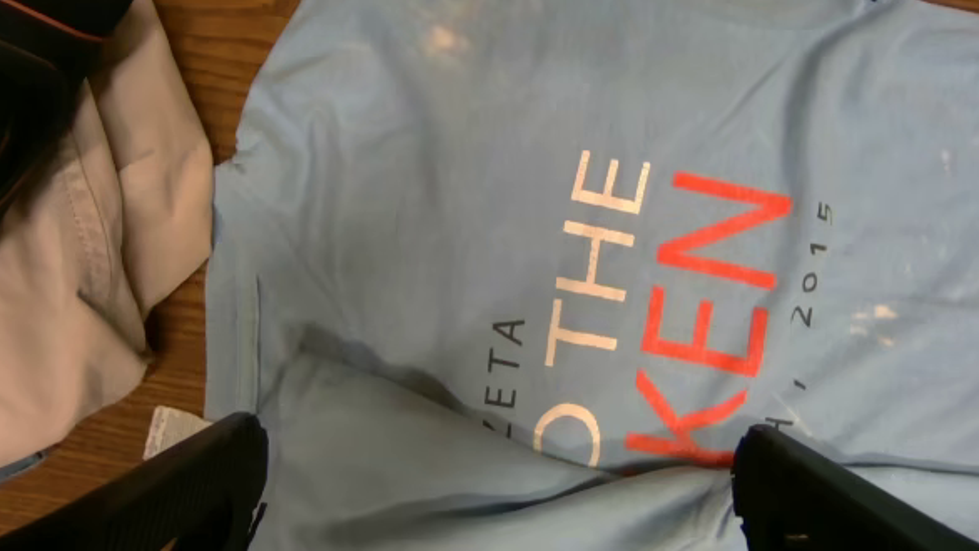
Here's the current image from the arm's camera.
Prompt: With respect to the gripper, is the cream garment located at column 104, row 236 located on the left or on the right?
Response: Left

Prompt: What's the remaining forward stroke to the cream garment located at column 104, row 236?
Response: About 10.2cm

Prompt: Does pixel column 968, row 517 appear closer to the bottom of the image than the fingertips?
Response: Yes

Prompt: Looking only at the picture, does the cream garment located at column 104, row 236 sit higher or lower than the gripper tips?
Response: Higher

